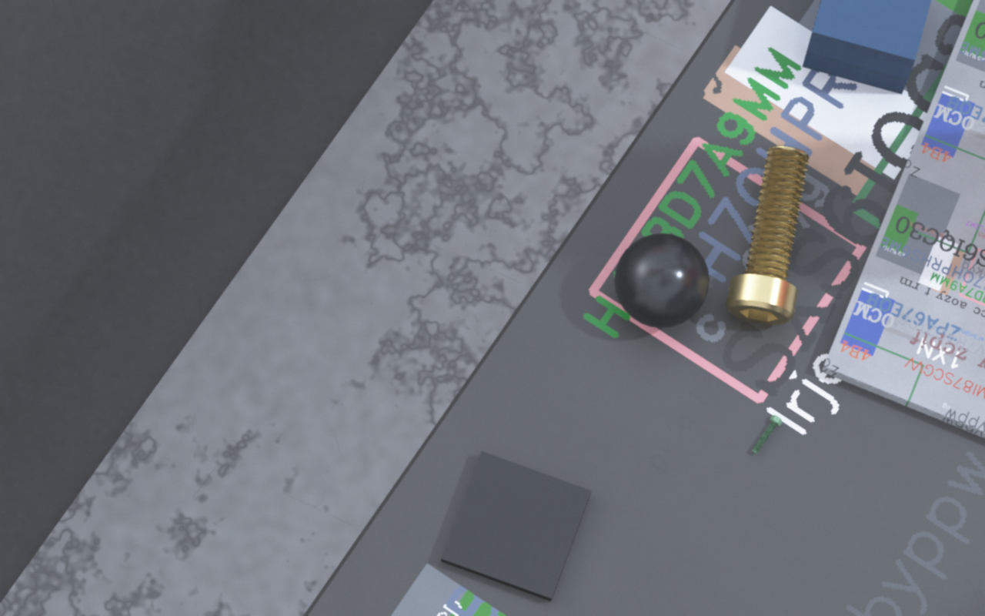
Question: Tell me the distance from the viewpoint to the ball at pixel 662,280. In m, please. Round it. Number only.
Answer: 1.7

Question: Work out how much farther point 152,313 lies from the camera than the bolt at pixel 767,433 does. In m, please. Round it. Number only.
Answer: 0.7

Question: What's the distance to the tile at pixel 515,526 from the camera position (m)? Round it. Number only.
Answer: 1.7

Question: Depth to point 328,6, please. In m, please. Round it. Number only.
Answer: 2.3

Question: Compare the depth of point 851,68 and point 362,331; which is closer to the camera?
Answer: point 851,68

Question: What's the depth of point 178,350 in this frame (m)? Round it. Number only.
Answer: 2.5

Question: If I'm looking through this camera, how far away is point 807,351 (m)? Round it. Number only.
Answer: 1.7

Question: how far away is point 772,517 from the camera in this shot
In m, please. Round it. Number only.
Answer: 1.7

